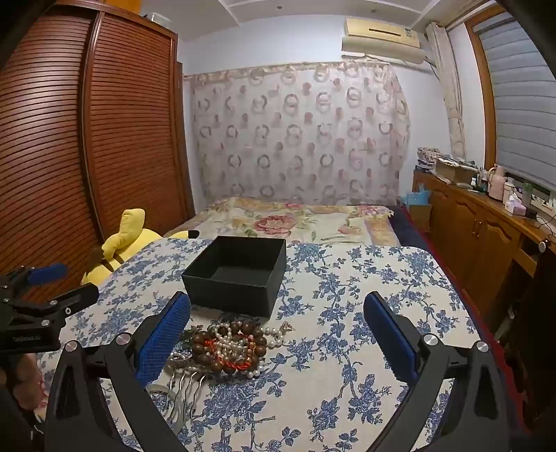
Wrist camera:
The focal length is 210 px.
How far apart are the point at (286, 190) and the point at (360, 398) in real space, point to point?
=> 2.18 m
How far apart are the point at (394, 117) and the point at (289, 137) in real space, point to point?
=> 1.12 m
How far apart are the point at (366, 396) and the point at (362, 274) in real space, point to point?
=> 0.22 m
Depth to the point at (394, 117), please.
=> 1.68 m
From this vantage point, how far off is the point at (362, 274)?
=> 0.35 m
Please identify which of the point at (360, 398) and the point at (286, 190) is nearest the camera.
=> the point at (360, 398)
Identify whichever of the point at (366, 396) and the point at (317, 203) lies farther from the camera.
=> the point at (317, 203)
